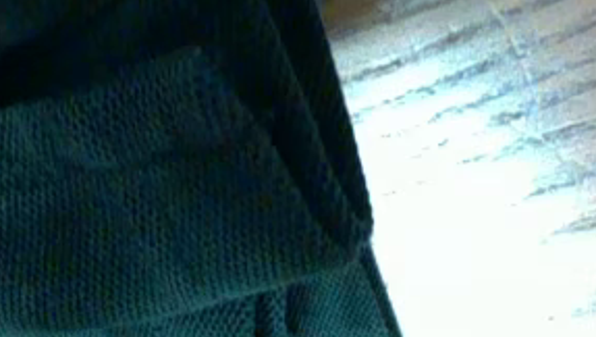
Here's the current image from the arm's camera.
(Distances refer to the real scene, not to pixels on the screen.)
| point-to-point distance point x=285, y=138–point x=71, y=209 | 3.1 cm. |
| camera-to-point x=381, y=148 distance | 9.6 cm. |
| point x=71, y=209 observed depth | 9.0 cm. |
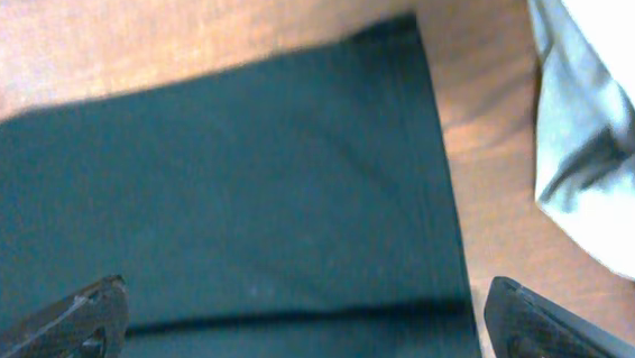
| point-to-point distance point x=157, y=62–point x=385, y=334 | 25.5 cm. |
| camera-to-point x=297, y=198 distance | 25.0 cm. |
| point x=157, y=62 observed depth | 27.3 cm. |
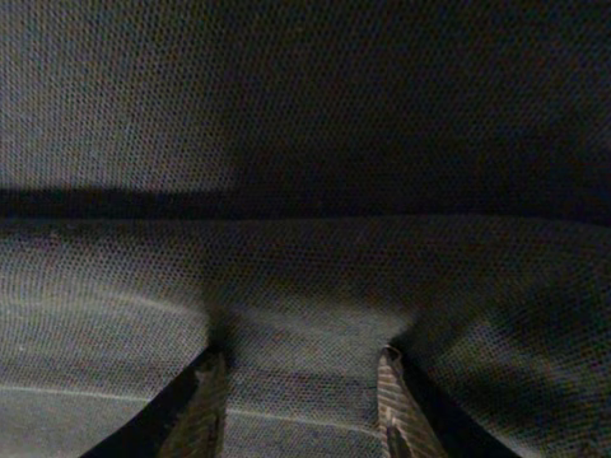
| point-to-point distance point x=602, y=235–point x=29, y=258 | 11.2 cm. |
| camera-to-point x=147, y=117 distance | 7.5 cm. |
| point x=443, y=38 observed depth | 6.5 cm. |
